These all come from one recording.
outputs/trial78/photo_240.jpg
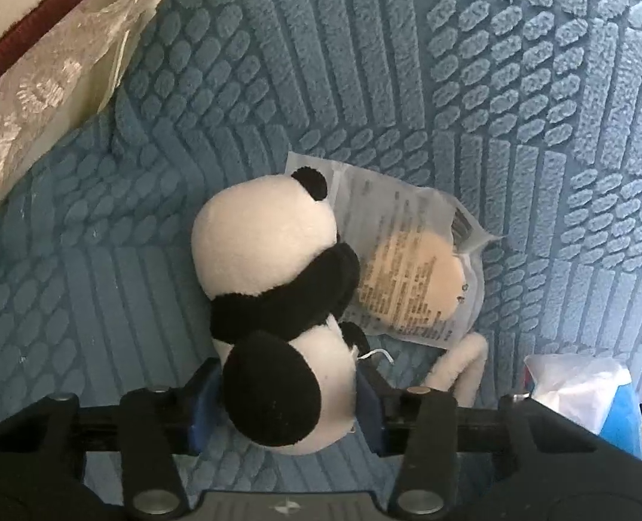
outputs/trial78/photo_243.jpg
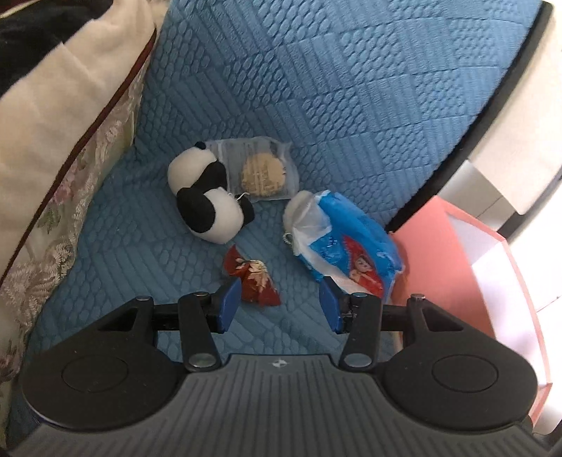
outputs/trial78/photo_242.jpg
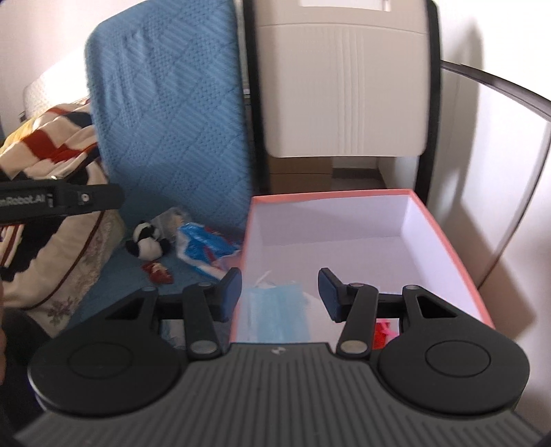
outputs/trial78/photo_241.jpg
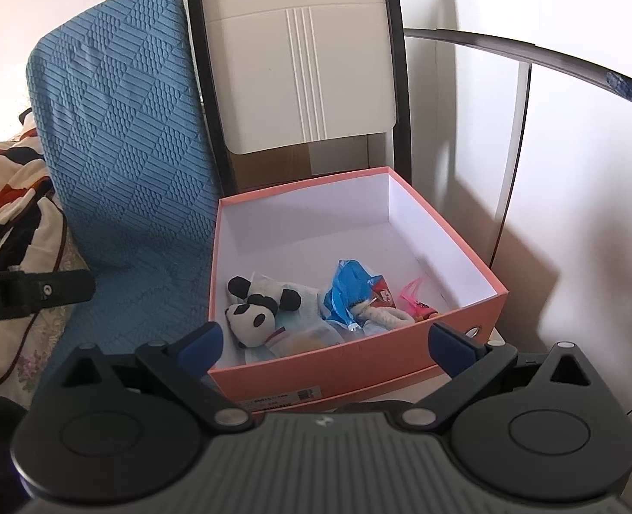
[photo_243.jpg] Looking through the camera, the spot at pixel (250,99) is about 0.252 m away.
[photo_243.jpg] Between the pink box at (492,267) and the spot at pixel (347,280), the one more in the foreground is the spot at pixel (347,280).
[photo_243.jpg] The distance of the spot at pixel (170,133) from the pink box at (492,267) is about 0.611 m.
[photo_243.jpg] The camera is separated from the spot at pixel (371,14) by 0.179 m.
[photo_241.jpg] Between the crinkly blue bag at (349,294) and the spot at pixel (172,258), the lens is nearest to the crinkly blue bag at (349,294).
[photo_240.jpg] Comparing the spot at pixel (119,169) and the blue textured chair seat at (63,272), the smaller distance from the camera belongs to the blue textured chair seat at (63,272).
